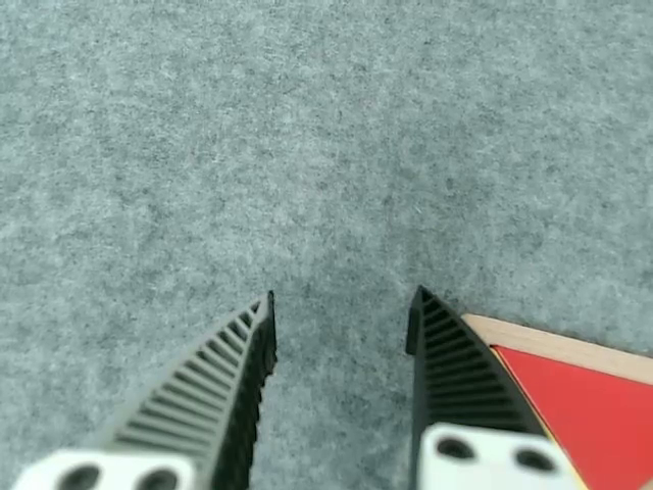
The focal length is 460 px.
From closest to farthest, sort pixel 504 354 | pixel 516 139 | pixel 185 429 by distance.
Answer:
pixel 185 429
pixel 504 354
pixel 516 139

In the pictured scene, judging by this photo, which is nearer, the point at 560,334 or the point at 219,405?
the point at 219,405

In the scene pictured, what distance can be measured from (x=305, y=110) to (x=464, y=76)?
0.07 m

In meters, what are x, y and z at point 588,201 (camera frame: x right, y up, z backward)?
(0.105, 0.015, -0.180)

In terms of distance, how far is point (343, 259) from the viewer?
16.7 centimetres

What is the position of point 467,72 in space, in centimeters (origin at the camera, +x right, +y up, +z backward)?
(6.3, 7.0, -19.3)

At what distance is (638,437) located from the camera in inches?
5.87

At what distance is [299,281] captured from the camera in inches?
6.46

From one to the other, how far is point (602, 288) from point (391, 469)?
0.331 feet

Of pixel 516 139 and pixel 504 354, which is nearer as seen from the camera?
pixel 504 354

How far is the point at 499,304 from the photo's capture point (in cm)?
16.8

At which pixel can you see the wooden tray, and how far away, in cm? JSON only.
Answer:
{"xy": [541, 342], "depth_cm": 15.9}

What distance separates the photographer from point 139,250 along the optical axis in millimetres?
162

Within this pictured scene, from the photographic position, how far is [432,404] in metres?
0.09

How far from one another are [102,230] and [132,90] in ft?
0.18

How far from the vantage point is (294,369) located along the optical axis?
0.516 ft

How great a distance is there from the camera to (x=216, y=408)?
87 mm

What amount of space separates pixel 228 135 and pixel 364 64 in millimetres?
64
